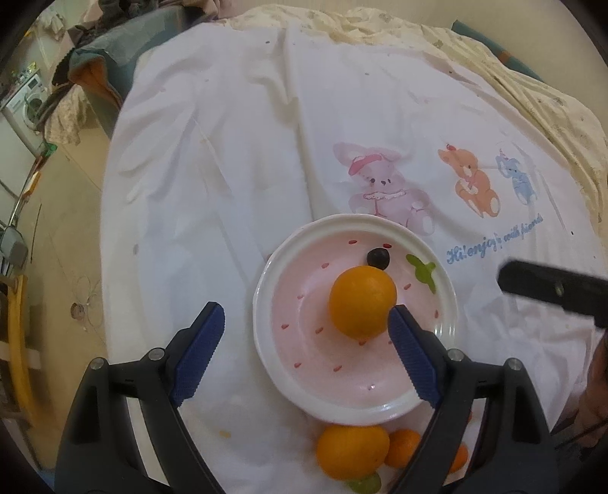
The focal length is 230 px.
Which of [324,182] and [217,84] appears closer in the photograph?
[324,182]

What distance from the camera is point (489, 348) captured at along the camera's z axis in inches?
7.59

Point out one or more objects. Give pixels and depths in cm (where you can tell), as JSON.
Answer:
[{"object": "cream blanket", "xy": [532, 91]}, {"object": "cloth", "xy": [266, 133], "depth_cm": 28.1}, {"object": "dark grape", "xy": [378, 257], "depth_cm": 22.7}]

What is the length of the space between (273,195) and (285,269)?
0.281 ft

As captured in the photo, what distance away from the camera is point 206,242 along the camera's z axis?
8.28 inches

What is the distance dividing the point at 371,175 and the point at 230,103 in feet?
0.787

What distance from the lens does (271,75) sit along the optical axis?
32.7 centimetres

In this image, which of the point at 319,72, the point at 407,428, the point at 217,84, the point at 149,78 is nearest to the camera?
the point at 407,428

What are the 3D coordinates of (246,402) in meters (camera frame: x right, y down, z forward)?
(-0.050, 0.132, 0.159)

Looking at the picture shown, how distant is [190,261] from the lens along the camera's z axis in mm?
199

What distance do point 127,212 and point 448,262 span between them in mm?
372

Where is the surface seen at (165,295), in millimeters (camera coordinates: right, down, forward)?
(-120, 44, 172)

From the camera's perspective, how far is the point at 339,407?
157 millimetres

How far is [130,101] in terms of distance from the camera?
0.206 meters

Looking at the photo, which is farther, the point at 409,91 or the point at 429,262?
the point at 409,91

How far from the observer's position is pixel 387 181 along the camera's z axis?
10.77 inches

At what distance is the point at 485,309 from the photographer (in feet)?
0.699

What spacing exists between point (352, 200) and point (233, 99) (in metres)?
0.252
